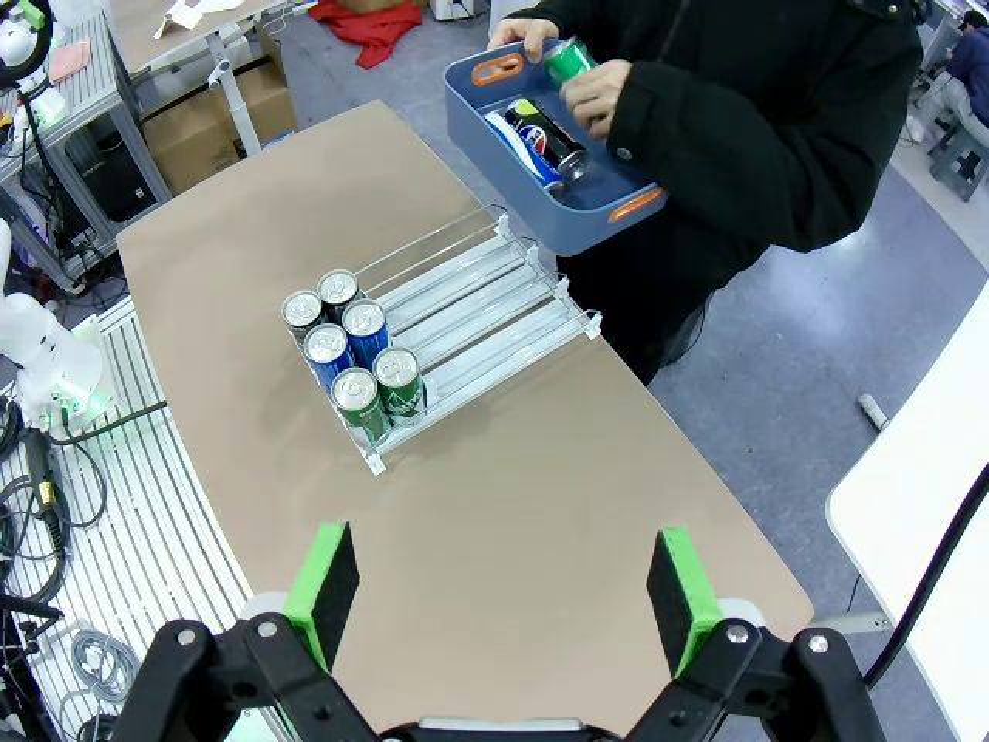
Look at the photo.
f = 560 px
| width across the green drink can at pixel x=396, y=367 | 0.047 metres |
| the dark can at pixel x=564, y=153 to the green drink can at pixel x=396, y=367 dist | 0.312 metres |
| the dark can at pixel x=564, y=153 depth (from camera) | 0.599 metres |
